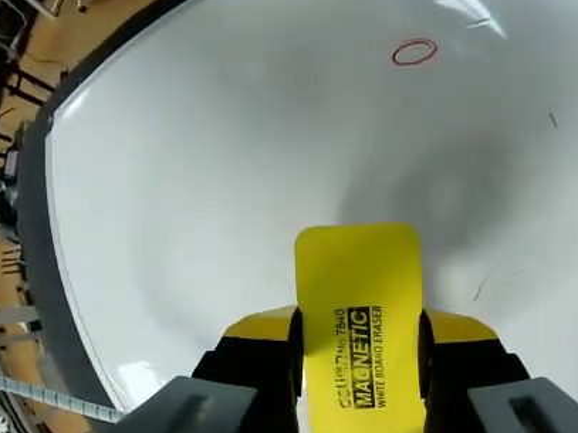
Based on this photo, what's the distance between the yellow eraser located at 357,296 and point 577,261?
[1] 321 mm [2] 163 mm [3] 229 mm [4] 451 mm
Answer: 2
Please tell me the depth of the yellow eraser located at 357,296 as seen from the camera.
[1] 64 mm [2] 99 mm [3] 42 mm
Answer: 2
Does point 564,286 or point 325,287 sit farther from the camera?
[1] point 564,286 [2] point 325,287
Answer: 1
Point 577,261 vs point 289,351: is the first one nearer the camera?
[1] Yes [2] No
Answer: 2
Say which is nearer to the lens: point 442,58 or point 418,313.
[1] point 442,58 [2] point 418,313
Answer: 2
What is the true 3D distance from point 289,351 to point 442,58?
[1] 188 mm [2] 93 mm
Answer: 1
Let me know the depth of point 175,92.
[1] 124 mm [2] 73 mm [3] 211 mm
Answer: 3
